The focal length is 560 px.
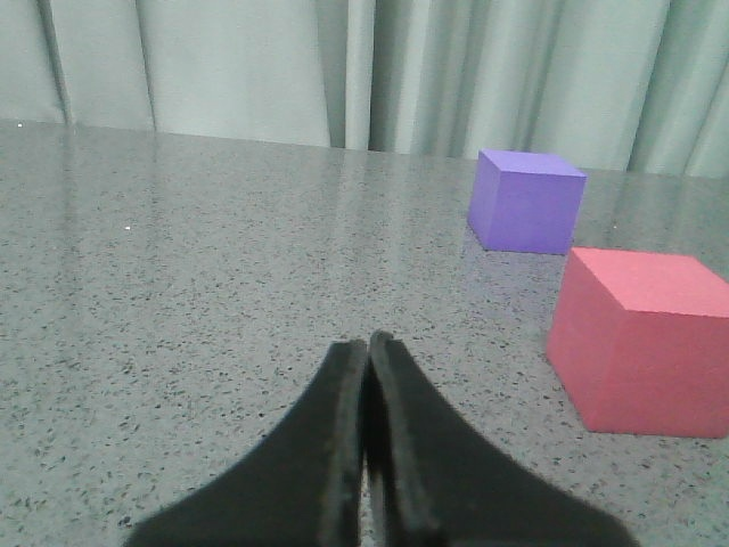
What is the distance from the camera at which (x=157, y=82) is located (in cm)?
60.9

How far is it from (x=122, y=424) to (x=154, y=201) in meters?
0.25

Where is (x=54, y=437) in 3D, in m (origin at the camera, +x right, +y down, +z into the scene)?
(-0.114, 0.069, 0.206)

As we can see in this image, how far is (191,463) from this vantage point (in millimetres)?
200

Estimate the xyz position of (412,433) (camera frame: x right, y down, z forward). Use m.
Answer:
(0.007, 0.027, 0.080)

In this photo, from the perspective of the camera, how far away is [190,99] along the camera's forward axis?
0.62 metres

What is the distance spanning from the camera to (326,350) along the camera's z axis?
27.1 centimetres

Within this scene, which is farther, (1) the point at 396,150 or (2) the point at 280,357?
(1) the point at 396,150

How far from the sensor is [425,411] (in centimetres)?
8.8

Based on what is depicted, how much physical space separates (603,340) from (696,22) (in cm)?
53.6

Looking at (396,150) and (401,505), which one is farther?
(396,150)

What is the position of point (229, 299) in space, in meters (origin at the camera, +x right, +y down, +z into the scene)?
(-0.075, 0.028, 0.307)

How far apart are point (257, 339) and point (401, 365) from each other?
17.9 centimetres

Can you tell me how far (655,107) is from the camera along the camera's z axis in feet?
2.13

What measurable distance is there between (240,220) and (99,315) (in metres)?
0.15

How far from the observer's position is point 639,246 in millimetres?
438

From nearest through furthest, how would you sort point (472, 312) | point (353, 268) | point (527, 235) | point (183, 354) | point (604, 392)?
point (604, 392)
point (183, 354)
point (472, 312)
point (353, 268)
point (527, 235)

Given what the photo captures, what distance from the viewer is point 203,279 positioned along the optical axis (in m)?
0.33

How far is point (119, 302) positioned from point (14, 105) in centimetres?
44.2

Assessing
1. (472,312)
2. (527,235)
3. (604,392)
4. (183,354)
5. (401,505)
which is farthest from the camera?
(527,235)

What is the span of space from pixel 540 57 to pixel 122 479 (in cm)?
61.3

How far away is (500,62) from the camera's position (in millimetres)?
617

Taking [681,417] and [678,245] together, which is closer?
[681,417]
